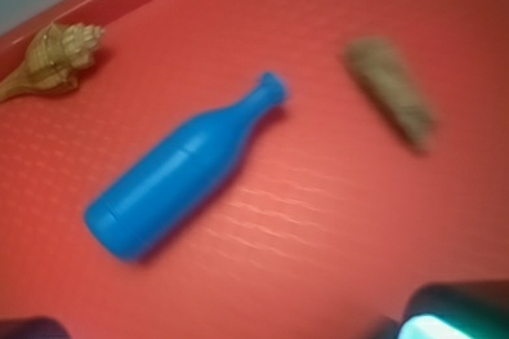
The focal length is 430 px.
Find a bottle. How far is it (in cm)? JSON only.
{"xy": [178, 173], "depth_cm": 19.7}
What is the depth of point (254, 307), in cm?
19.8
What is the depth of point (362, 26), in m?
0.23
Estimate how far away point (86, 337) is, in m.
0.20
